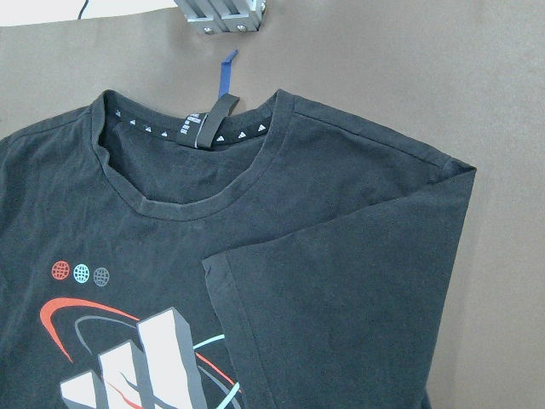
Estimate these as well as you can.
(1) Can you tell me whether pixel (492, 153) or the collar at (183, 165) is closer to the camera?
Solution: pixel (492, 153)
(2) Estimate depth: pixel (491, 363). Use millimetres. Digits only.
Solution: 265
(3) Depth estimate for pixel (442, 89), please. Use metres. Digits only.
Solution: 0.303
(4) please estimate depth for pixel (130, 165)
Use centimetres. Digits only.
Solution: 37.8
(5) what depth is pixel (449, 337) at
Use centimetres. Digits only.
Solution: 27.6
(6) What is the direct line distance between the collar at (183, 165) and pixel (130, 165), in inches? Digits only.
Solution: 2.3
